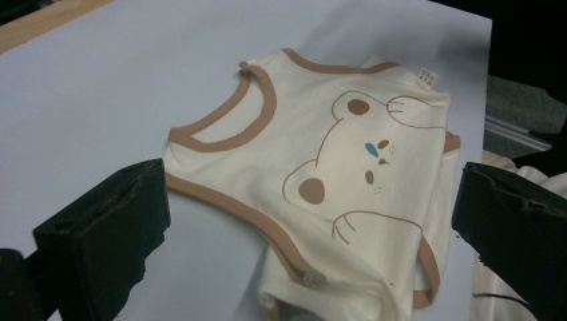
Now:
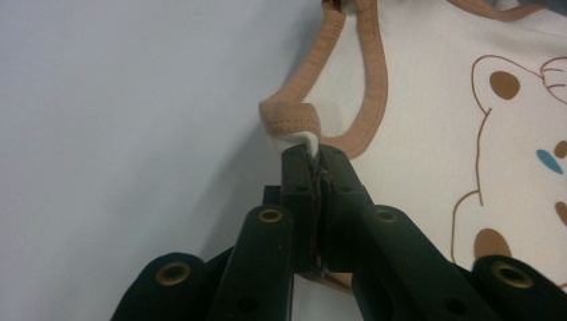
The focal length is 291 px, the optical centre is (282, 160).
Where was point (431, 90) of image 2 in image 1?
[306, 100]
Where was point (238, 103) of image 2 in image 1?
[182, 99]
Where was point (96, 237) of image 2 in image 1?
[80, 157]
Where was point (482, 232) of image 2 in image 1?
[311, 177]
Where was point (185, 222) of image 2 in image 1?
[131, 155]
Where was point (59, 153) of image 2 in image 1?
[70, 115]
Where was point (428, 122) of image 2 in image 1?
[298, 118]
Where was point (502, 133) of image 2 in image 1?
[346, 127]
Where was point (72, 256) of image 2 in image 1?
[64, 164]
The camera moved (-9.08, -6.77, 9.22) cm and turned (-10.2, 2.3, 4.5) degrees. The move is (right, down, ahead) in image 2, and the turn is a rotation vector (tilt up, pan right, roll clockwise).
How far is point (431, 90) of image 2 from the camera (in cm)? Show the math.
In image 1: (306, 100)
Lens distortion: small
Corrected for the turn = (306, 100) rotated by (10.2, -2.3, -4.5) degrees = (288, 42)
Shift in x = 288 − 431 = -143 px
Pixels from centre = 288 − 282 = 6 px
Depth = (focal length × move right − pixels from centre × move ahead) / shift = (291 × (-9.08) − 6 × 9.22) / (-143) = (-2642.28 − 55.32) / (-143) = -2697.6 / (-143) = 18.9 cm
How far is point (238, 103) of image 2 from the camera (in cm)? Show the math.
In image 1: (182, 99)
Lens distortion: small
Corrected for the turn = (182, 99) rotated by (10.2, -2.3, -4.5) degrees = (156, 50)
Shift in x = 156 − 238 = -82 px
Pixels from centre = 156 − 282 = -126 px
Depth = (focal length × move right − pixels from centre × move ahead) / shift = (291 × (-9.08) − (-126) × 9.22) / (-82) = (-2642.28 − (-1161.72)) / (-82) = -1480.56 / (-82) = 18.1 cm
